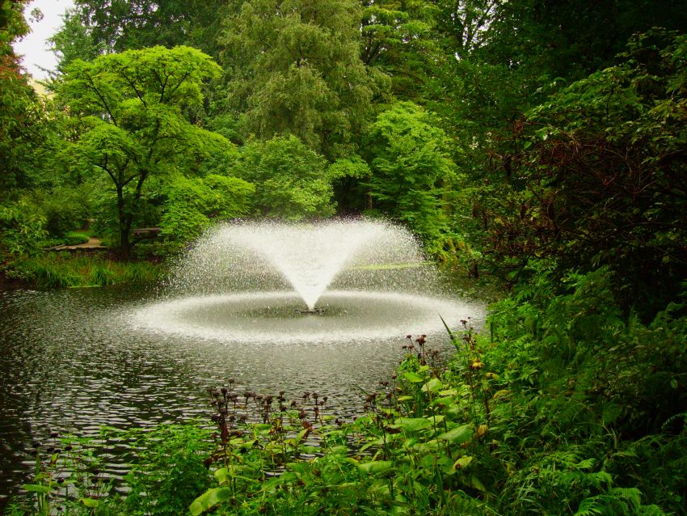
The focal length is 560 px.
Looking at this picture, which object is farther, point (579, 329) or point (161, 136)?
point (161, 136)

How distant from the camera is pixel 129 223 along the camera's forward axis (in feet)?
79.4

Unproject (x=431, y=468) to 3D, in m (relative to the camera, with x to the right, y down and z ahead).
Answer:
(0.55, 1.33, 3.53)

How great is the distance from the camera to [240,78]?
30.8 metres

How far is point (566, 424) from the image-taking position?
3.57m

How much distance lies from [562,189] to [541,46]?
4.44m

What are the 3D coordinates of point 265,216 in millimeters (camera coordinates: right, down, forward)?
(-3829, -2044, 27469)

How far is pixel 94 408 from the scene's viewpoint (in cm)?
732

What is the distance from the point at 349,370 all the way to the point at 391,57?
2925cm

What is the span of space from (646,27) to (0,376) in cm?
1006

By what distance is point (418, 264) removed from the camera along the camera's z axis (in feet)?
91.9

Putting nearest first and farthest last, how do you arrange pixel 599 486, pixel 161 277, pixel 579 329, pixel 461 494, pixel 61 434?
pixel 599 486 < pixel 461 494 < pixel 579 329 < pixel 61 434 < pixel 161 277

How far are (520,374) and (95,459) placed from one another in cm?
375

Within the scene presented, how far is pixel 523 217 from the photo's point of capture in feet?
11.7

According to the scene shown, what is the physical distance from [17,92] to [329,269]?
11674 millimetres

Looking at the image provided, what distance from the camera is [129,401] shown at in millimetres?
7613

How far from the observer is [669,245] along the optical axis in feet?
10.8

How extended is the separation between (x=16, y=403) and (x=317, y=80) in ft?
71.7

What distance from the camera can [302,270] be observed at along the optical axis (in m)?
19.5

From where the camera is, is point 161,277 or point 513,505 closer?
point 513,505

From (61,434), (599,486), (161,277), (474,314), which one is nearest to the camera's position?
(599,486)

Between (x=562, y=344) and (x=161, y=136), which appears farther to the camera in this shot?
(x=161, y=136)

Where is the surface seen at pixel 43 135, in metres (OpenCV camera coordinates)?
(-5.88, -2.40, 10.95)
